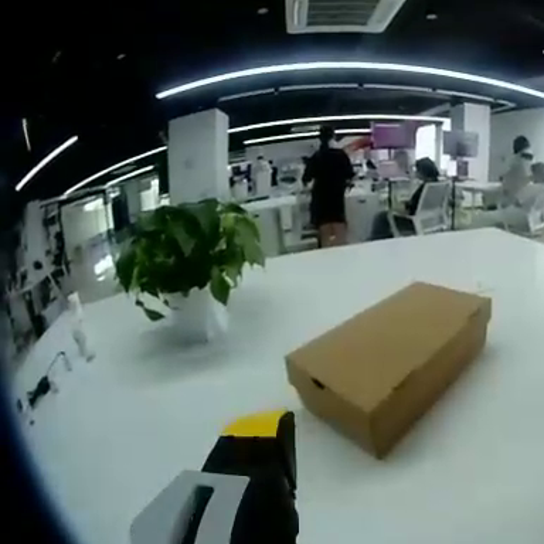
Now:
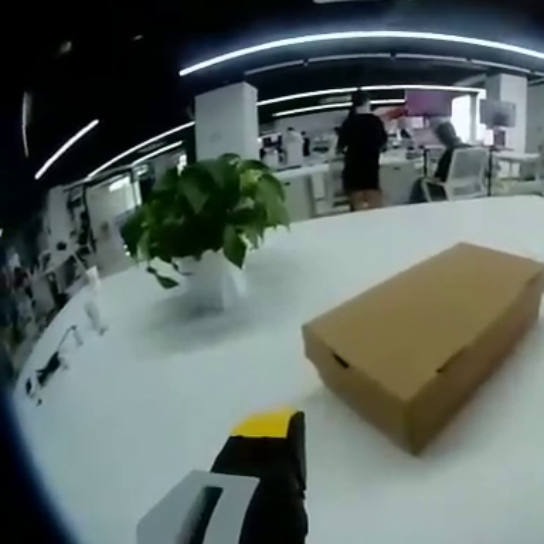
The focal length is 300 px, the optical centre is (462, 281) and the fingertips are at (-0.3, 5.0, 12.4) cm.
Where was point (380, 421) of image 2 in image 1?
[350, 432]
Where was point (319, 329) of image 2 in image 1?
[299, 359]
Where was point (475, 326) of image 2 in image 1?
[425, 352]
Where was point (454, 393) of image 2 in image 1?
[411, 407]
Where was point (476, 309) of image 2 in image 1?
[427, 338]
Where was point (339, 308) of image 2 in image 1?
[315, 341]
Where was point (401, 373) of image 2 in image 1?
[365, 391]
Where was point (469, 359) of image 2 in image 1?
[421, 379]
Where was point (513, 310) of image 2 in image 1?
[459, 339]
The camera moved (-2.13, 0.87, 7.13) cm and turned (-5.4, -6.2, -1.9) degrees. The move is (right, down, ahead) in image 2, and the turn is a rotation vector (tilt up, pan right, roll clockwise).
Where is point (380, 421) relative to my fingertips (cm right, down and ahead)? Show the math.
Match in image 1: (350, 432)
Lens distortion: too large to triangulate
Estimated depth ~ 25.4 cm
Right of the camera ~ -7.8 cm
Down from the camera ~ 13.3 cm
From the fingertips = (right, down, depth) - fingertips = (-7.8, 13.3, 25.4) - (-0.3, 5.0, 12.4) = (-7.5, 8.3, 13.0) cm
If I closed now, would that point be between the fingertips? no
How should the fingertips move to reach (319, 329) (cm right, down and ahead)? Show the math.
Match in image 1: (299, 359)
Lens distortion: too large to triangulate
Estimated depth ~ 27.6 cm
Right of the camera ~ -14.4 cm
Down from the camera ~ 4.9 cm
From the fingertips = (right, down, depth) - fingertips = (-14.4, 4.9, 27.6) - (-0.3, 5.0, 12.4) = (-14.1, -0.1, 15.2) cm
If I closed now, would that point be between the fingertips? no
